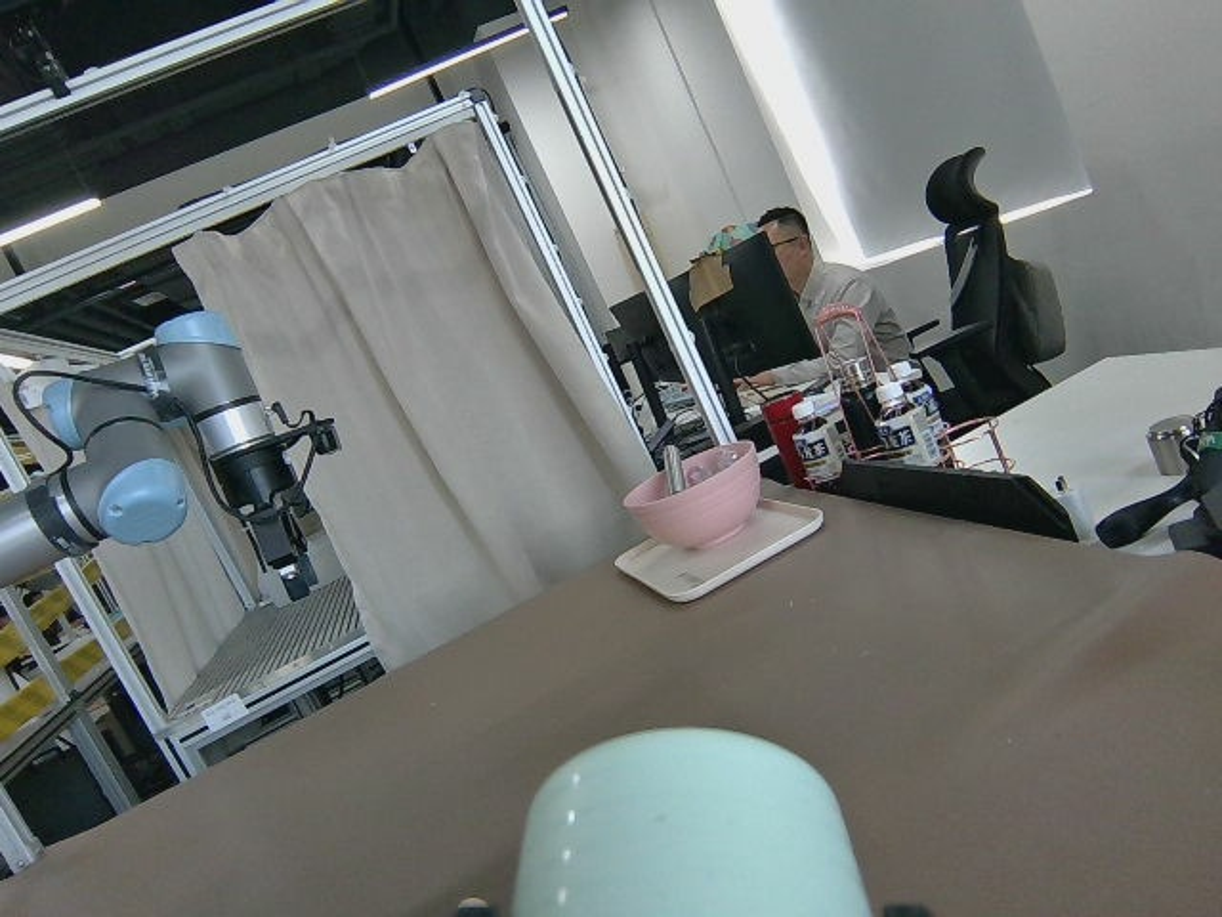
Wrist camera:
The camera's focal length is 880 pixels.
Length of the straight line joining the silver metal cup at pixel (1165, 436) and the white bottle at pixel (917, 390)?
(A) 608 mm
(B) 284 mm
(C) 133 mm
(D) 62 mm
B

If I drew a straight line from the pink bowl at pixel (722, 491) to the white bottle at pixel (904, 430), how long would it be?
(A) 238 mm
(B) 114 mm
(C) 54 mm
A

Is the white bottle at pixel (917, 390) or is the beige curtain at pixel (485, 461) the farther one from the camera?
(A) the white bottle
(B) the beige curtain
B

